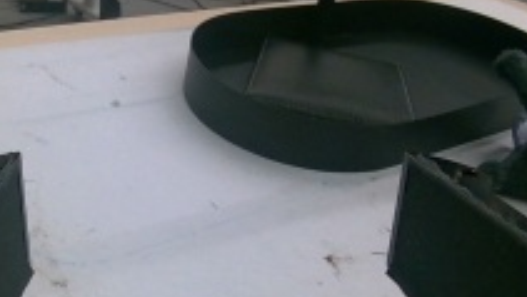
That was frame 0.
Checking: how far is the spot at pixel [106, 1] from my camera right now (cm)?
~112.9 cm

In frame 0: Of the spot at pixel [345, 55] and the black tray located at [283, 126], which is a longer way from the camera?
the spot at pixel [345, 55]

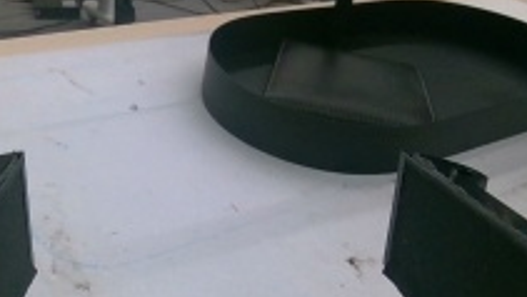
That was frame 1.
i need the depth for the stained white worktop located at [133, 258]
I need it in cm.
~21.7 cm

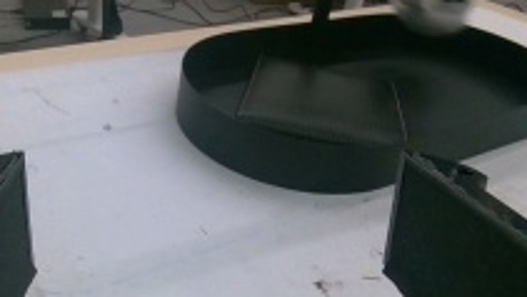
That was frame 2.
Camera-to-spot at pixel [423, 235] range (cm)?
~10.1 cm

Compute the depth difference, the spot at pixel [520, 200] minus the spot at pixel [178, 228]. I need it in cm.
~8.0 cm

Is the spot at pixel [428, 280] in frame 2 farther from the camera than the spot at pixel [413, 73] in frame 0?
no

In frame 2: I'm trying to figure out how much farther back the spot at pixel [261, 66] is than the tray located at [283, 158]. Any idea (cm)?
~10.9 cm

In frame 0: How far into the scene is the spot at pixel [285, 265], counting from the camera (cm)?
~23.3 cm

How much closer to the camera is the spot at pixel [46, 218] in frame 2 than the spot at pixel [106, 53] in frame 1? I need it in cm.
13.7 cm

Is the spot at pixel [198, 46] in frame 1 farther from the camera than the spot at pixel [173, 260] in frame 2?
yes

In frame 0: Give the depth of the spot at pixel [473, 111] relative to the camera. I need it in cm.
~34.1 cm

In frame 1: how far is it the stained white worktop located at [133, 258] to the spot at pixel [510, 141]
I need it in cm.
~25.7 cm

